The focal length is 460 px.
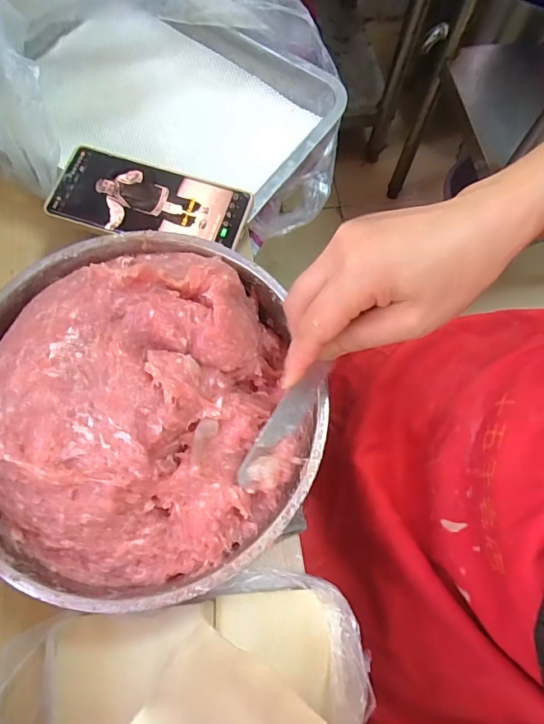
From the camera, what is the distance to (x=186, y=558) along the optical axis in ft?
0.909

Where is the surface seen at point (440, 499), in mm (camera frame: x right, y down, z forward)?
(149, 122, 407)

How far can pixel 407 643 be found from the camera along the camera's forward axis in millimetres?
387

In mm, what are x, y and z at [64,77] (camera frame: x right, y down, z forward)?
(-218, -300, 483)

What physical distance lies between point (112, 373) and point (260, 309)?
12.7cm

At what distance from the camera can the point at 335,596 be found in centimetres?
32.8

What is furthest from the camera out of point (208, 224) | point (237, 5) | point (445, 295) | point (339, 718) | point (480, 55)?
point (480, 55)

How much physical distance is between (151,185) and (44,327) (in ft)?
0.610

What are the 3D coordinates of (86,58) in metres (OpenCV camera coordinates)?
(-0.202, -0.331, 0.500)

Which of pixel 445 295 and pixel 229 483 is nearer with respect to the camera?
pixel 445 295

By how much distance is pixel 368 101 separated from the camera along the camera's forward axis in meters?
1.212

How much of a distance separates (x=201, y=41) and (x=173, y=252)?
296mm

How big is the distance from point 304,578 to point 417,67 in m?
1.274

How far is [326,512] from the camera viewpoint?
52.1 cm

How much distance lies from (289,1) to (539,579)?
0.520m

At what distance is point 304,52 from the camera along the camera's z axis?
1.517 feet

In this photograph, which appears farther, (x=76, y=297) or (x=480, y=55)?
(x=480, y=55)

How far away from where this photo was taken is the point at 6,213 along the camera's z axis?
43.1cm

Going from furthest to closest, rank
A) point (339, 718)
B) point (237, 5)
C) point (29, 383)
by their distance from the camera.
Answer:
point (237, 5) → point (339, 718) → point (29, 383)

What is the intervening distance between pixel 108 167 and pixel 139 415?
0.844 feet

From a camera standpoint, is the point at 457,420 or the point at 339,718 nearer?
the point at 339,718

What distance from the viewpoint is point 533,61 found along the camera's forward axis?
94.0 cm

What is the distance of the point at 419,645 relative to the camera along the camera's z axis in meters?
0.382
